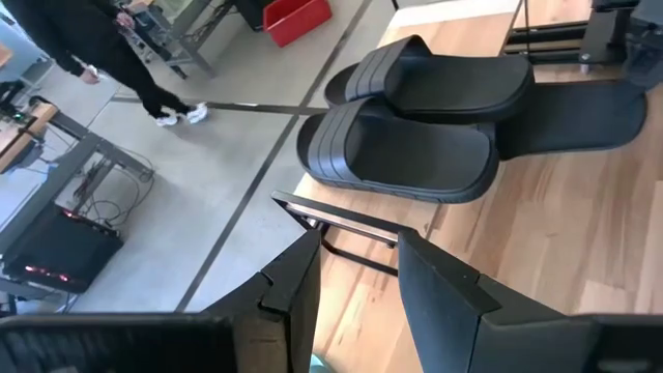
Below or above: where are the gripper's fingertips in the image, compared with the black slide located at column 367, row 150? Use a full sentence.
The gripper's fingertips appear below the black slide located at column 367, row 150 in the image.
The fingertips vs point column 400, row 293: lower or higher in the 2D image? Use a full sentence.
The fingertips are higher in the 2D image.
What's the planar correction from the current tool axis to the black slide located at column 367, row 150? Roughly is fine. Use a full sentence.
To line the gripper up with the black slide located at column 367, row 150 in its own frame, it should move 0.03 metres right and 0.04 metres down.
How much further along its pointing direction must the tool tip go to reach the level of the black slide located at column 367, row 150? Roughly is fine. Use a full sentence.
Counting only the direction the gripper points, the black slide located at column 367, row 150 is ahead of the jaw tips by 0.29 metres.
